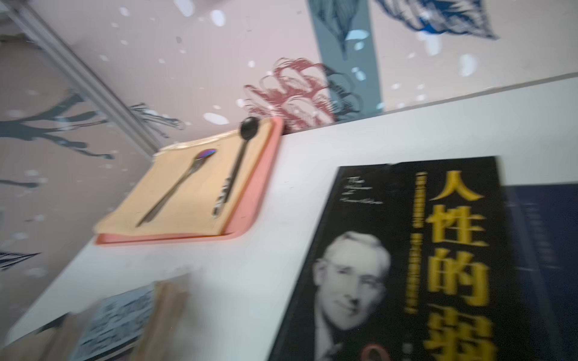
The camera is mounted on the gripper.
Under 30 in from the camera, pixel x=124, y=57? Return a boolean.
True
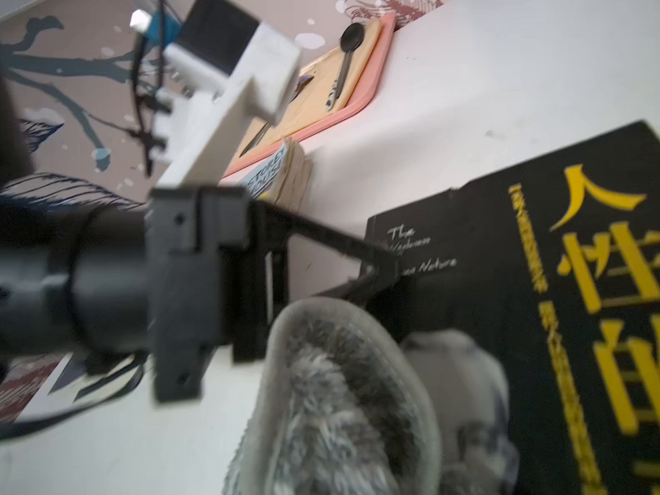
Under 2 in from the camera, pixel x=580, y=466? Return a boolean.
False
